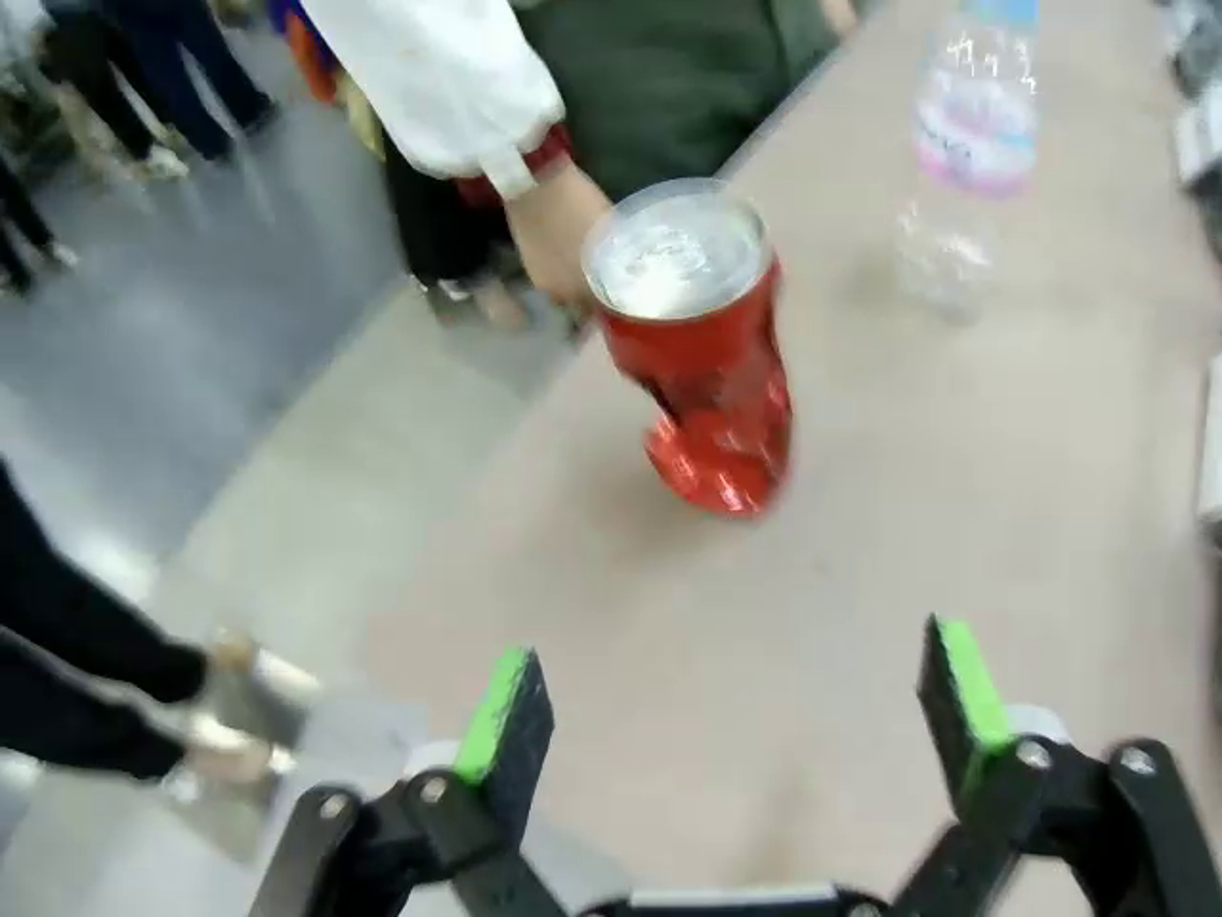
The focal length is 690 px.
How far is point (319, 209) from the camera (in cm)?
184.0
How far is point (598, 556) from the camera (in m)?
0.27
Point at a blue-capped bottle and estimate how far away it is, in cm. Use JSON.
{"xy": [974, 115], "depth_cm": 22.2}
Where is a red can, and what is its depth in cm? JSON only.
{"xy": [680, 262], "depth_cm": 17.9}
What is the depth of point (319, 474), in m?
1.34
